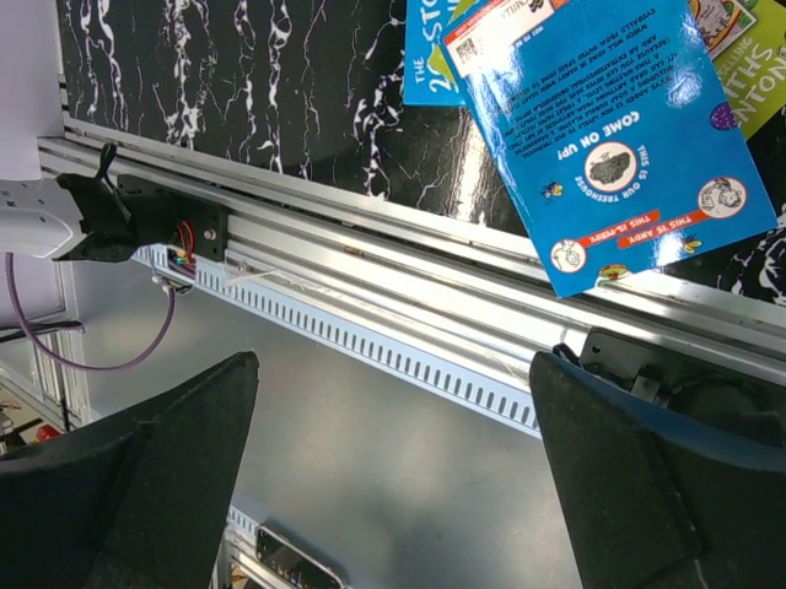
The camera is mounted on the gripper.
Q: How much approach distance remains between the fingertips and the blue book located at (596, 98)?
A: 18.9 cm
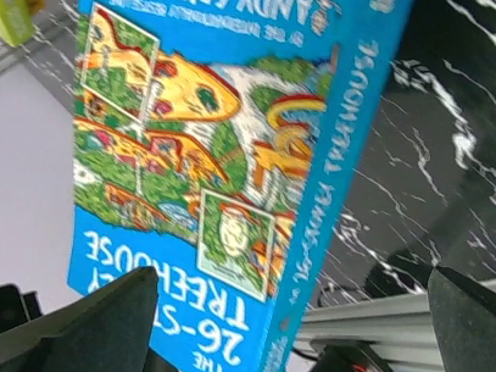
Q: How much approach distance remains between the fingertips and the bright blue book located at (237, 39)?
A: 7.6 cm
